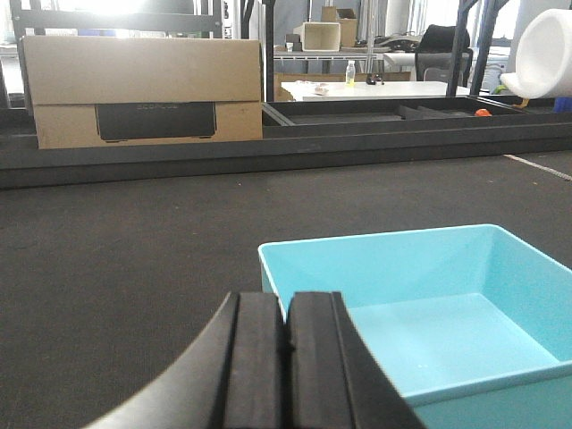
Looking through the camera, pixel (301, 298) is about 10.4 cm away.
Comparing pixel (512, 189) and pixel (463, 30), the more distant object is pixel (463, 30).
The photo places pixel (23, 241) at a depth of 70.7 cm.
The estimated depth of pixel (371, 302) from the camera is 56.9 cm.
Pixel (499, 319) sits 55.1 cm from the camera.
